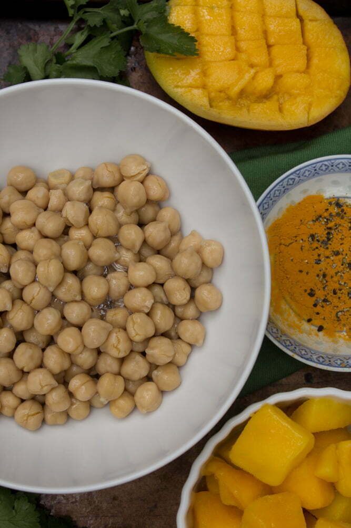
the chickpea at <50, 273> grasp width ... 12mm
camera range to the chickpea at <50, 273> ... 338mm
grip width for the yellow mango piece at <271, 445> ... 31mm
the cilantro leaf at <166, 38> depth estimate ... 376mm
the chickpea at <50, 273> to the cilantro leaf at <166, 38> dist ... 127mm
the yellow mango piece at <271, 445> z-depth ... 337mm
